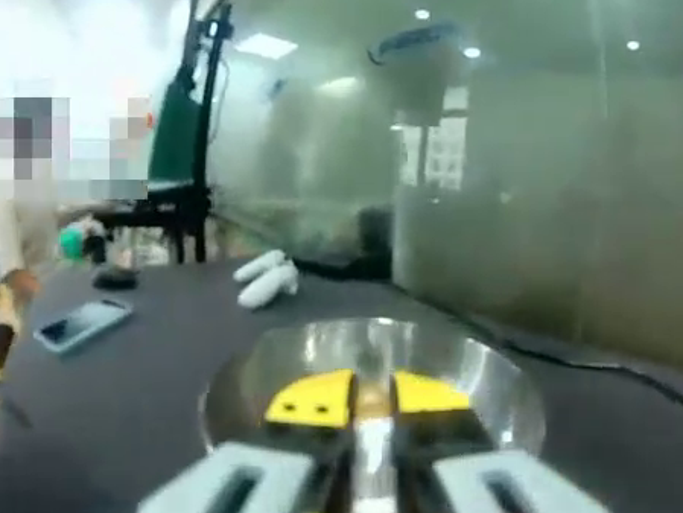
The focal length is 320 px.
1. What's the camera depth reading for the shiny round stainless steel bowl at pixel (482, 367)? [inches] Roughly is fine. Write numbers in words.
eight inches
2. Depth of the surface at (575, 347) from the viewer? [inches] Roughly is fine. Write numbers in words.
fourteen inches
3. Which has more distance from the camera: the surface at (528, 411) or the surface at (149, 419)?
the surface at (149, 419)
4. Who is nearer to the camera, the surface at (250, 11) or the surface at (308, 270)?
the surface at (308, 270)
5. Are the camera and the surface at (136, 218) separated by more than 120 inches?
no
6. How far away from the viewer does the surface at (332, 157) sit? [inches] Roughly is fine. Write numbers in words.
thirty-two inches
7. Roughly how far is the surface at (149, 419) from the shiny round stainless steel bowl at pixel (482, 367) in the actual scene? [inches] Roughly is fine. Write numbers in words.
eleven inches
